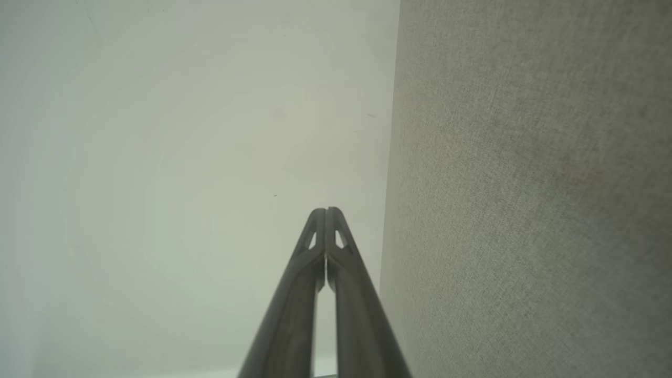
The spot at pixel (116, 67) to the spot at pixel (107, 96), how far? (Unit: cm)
roughly 4.3 cm
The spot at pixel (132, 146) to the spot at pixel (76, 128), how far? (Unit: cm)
roughly 8.3 cm
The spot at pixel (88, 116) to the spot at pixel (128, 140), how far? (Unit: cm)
roughly 6.2 cm
